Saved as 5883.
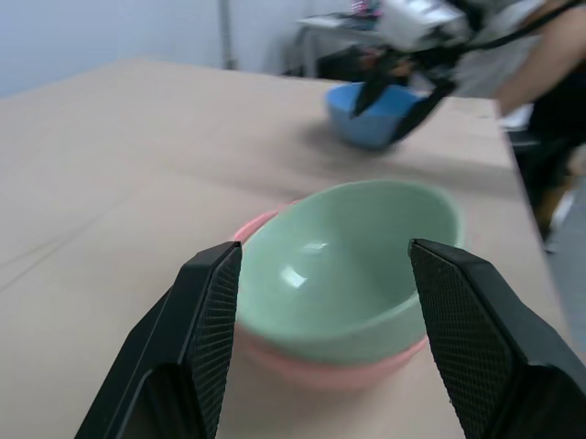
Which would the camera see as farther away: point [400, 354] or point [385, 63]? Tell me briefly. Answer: Of point [400, 354] and point [385, 63], the one farther from the camera is point [385, 63].
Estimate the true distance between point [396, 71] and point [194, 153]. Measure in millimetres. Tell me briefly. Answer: distance from point [396, 71] to point [194, 153] is roughly 271mm
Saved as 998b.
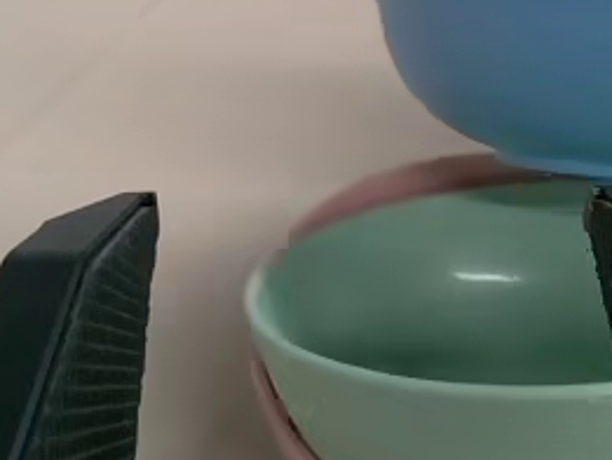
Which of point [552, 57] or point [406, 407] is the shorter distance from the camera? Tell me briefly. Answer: Of point [552, 57] and point [406, 407], the one in front from the camera's view is point [406, 407].
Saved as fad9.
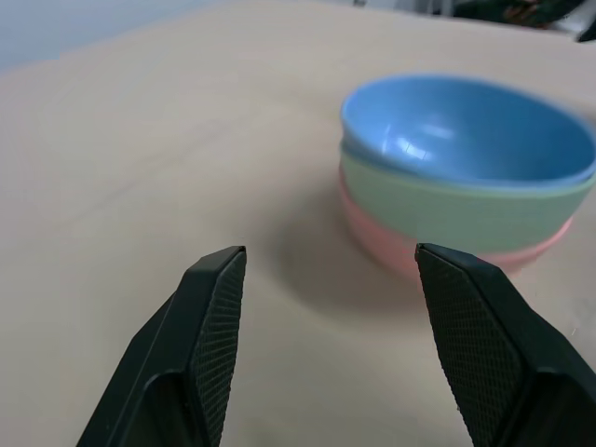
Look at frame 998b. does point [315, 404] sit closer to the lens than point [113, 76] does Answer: Yes.
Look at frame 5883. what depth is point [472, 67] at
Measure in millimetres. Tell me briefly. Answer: In camera coordinates, point [472, 67] has a depth of 294mm.
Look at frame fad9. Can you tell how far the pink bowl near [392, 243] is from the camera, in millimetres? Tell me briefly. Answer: The pink bowl near [392, 243] lies at roughly 195mm from the camera.
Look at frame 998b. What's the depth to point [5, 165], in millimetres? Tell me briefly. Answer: From where the picture was taken, point [5, 165] is about 392mm away.
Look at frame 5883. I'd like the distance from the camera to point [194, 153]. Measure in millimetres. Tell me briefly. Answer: In camera coordinates, point [194, 153] has a depth of 475mm.
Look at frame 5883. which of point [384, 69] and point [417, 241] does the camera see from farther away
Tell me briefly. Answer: Between point [417, 241] and point [384, 69], the one that lies farther from the camera is point [384, 69].
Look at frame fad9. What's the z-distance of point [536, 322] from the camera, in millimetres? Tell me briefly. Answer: The camera is separated from point [536, 322] by 63mm.
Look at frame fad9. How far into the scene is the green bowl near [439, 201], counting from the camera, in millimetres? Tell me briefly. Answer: The depth of the green bowl near [439, 201] is 167mm.
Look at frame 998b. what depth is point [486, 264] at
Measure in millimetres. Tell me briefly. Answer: From where the picture was taken, point [486, 264] is about 266mm away.
